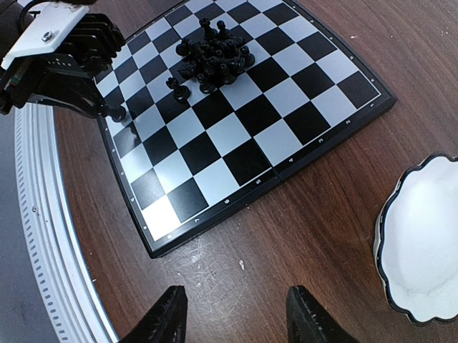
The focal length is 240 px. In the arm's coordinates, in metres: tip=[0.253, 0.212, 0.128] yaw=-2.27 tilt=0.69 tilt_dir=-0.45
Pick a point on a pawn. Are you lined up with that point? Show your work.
Pawn: at (207, 87)
Spot straight below the gripper: (264, 263)
Offset right in the image ≈ -0.043 m
Offset up in the image ≈ 0.164 m
Image right, in the arm's axes = (cos(yaw), sin(yaw)) = (cos(-2.27), sin(-2.27)) = (-0.644, -0.765)
Image up, in the arm's axes = (-sin(yaw), cos(yaw)) = (0.765, -0.644)
Move = offset right × image right + offset up × image up = -0.043 × (-0.644, -0.765) + 0.164 × (0.765, -0.644) = (0.153, -0.073) m
New position = tip + move = (0.253, 0.212) + (0.153, -0.073) = (0.406, 0.139) m
Length of the move = √(0.153² + (-0.073)²) = 0.170 m
Lined up (within 0.02 m)? 0.170 ≥ 0.02, so no
